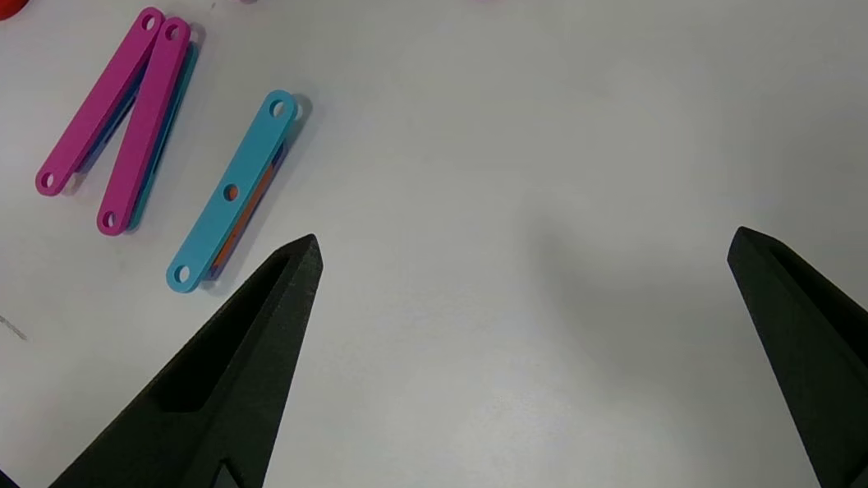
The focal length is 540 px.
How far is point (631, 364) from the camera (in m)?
0.224
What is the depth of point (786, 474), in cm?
20.3
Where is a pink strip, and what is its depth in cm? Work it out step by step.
Position in the image: (91, 117)
Endpoints: (43, 194), (160, 11)
Apparent span = sqrt((160 - 43)**2 + (194 - 11)**2) = 217 px
Real span ~ 12.8 cm
Distance = focal length * real span / apparent span = 540 * 12.8 / 217 = 31.9 cm
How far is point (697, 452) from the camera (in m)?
0.212
